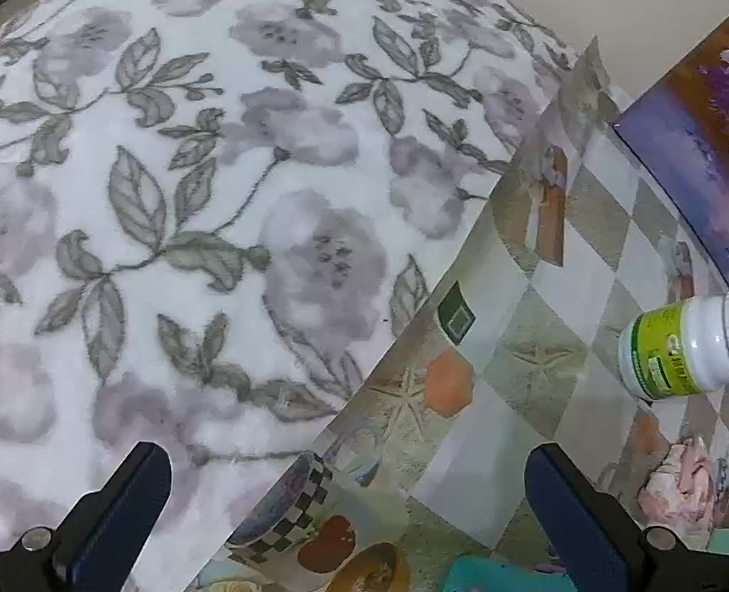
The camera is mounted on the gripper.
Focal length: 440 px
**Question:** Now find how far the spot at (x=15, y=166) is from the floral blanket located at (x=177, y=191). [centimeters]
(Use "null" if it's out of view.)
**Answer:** 9.3

